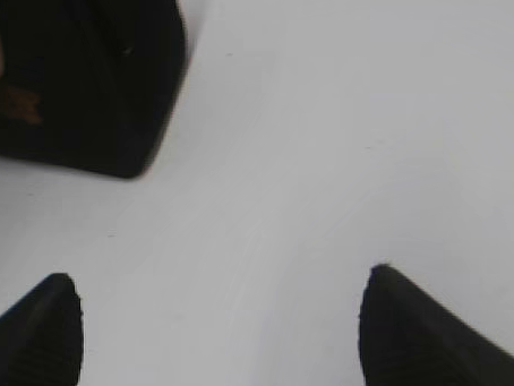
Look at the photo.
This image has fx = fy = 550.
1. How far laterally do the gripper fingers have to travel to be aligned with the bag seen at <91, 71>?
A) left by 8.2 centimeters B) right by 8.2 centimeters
A)
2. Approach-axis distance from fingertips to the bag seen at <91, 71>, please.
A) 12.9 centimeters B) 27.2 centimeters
B)
